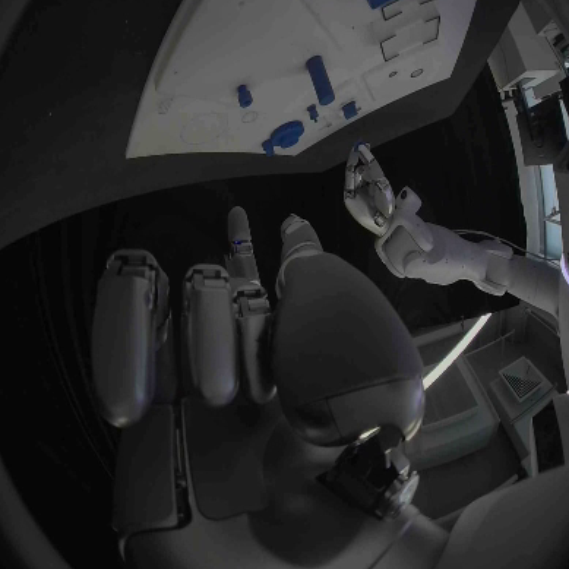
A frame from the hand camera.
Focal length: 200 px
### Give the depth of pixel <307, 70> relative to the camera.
about 14.8 centimeters

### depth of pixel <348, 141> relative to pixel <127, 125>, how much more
about 35.2 centimeters

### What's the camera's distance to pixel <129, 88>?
about 9.7 centimeters

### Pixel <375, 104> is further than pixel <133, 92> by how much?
about 17.8 centimeters

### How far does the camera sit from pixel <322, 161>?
about 61.2 centimeters

